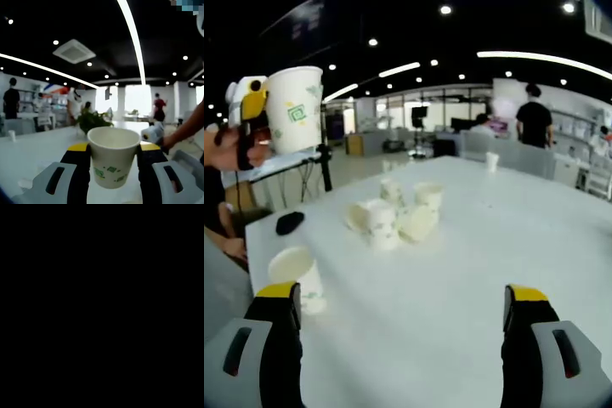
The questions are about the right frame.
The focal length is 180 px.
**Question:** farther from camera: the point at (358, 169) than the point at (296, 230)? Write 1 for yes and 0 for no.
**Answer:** 1

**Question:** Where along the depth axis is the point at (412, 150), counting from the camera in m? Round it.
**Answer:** Roughly 5.4 meters.

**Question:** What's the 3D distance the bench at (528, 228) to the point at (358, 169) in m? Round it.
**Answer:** Roughly 4.0 meters.

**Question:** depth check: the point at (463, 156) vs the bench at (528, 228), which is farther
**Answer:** The point at (463, 156).

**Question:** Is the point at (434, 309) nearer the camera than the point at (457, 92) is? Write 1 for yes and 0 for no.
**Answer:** 1

